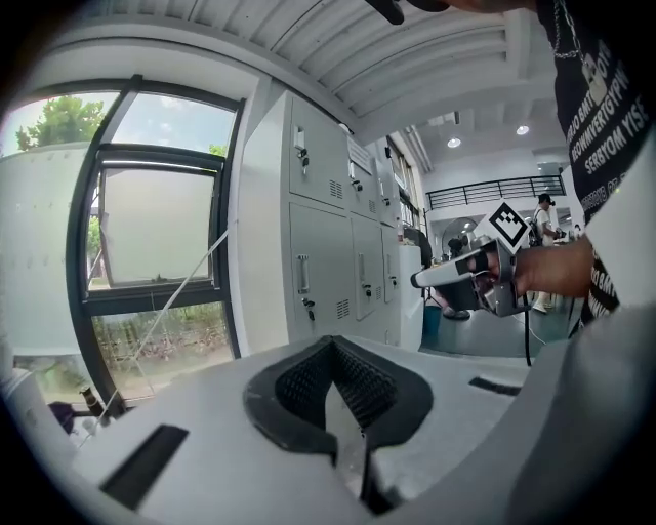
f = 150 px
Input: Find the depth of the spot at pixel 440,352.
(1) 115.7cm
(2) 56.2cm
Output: 1
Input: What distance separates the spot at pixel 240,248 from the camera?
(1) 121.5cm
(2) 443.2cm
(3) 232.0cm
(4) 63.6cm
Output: 4
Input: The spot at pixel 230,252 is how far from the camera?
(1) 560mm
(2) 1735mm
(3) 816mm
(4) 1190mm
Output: 3
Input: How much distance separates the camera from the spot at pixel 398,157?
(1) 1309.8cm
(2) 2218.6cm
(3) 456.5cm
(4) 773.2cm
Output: 3
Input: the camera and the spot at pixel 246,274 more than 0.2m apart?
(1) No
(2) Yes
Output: 2
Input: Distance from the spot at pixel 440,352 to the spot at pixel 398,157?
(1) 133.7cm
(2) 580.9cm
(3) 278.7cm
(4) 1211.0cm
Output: 2
